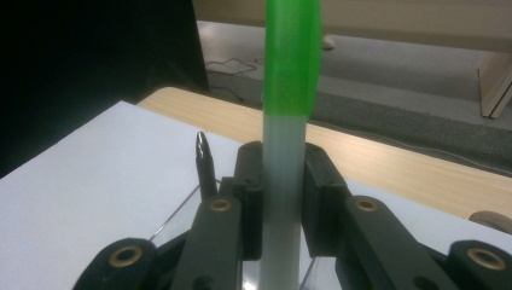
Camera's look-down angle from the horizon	43°
